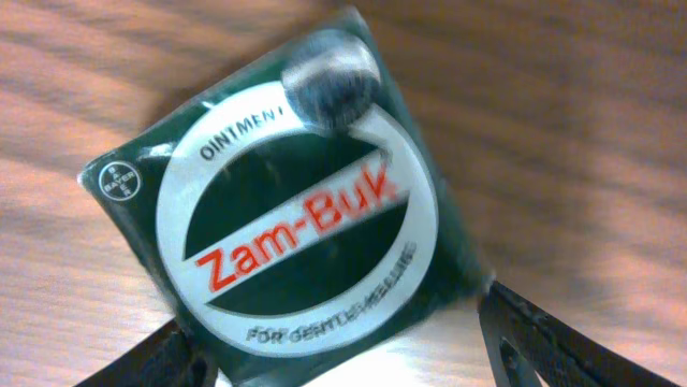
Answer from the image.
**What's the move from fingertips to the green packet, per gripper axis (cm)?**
left by 1.3 cm, up by 4.1 cm and back by 0.9 cm

